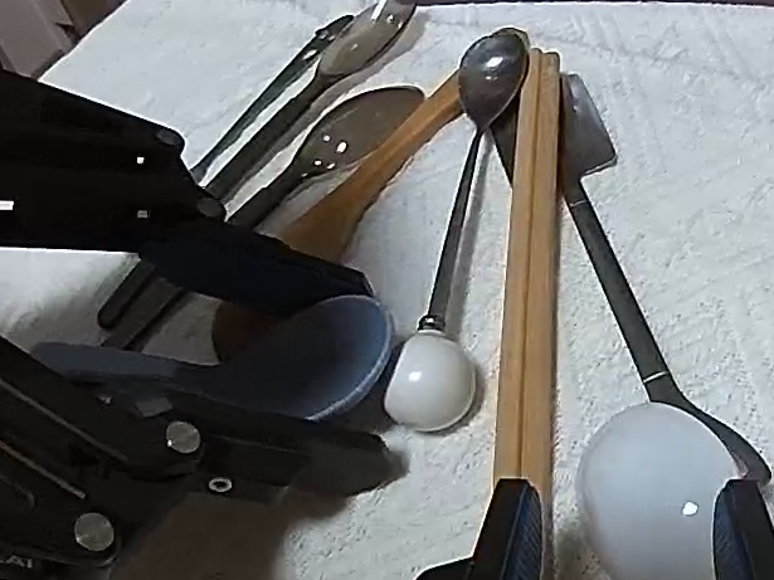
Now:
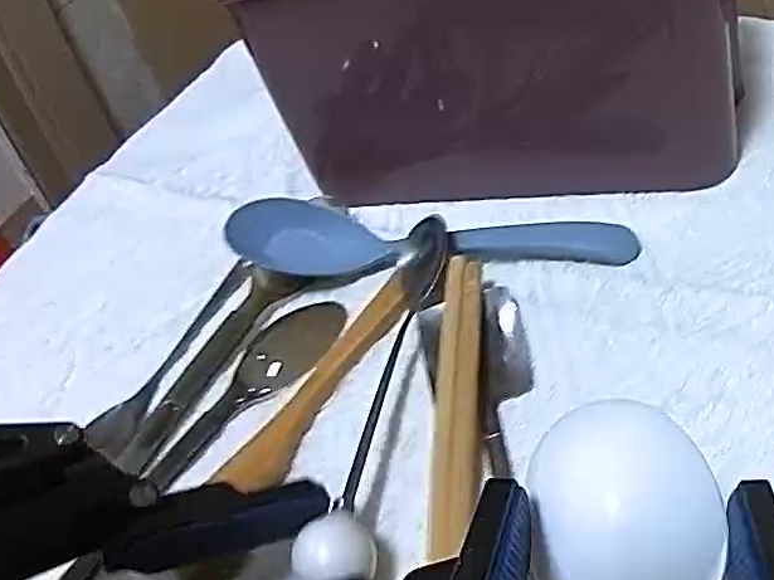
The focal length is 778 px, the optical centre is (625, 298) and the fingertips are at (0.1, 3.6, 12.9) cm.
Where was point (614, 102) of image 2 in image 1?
out of view
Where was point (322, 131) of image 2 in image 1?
out of view
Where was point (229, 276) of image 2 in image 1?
[291, 65]
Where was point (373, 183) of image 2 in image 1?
out of view
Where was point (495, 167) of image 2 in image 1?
out of view
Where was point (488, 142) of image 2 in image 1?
out of view
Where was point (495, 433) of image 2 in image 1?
[579, 201]
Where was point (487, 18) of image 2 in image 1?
out of view
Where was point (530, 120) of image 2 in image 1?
out of view
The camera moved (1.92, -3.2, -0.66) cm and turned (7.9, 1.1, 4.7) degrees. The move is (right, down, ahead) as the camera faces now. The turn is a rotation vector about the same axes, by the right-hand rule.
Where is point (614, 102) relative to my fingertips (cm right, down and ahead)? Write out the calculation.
Match in image 1: out of view, so can't triangulate
Estimated depth ≈ 25.2 cm
Right of the camera ≈ -0.4 cm
Down from the camera ≈ -6.5 cm
From the fingertips = (right, down, depth) - fingertips = (-0.4, -6.5, 25.2) - (0.1, 3.6, 12.9) = (-0.5, -10.1, 12.3) cm
Between the fingers? no
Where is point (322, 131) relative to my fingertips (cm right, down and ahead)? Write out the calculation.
Match in image 1: out of view, so can't triangulate
Estimated depth ≈ 28.2 cm
Right of the camera ≈ -11.8 cm
Down from the camera ≈ -6.5 cm
From the fingertips = (right, down, depth) - fingertips = (-11.8, -6.5, 28.2) - (0.1, 3.6, 12.9) = (-11.9, -10.1, 15.3) cm
Between the fingers? no
